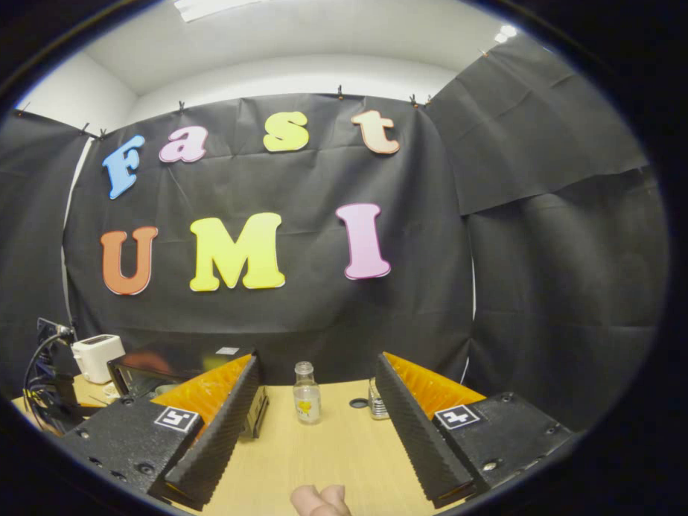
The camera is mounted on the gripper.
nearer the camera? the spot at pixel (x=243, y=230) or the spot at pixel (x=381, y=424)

The spot at pixel (x=381, y=424) sits closer.

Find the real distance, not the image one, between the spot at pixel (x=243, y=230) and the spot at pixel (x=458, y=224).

Straight line: 88.6 centimeters.

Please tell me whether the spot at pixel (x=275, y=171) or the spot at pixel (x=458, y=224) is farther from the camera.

The spot at pixel (x=458, y=224) is deeper.

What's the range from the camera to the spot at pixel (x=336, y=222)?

Estimated at 84.3 centimeters.

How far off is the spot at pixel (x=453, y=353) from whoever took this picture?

88.5 centimeters, roughly.

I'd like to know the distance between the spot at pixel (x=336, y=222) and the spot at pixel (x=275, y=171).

That's roughly 31.1 centimeters.

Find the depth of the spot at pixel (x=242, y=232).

Estimated at 75.8 centimeters.

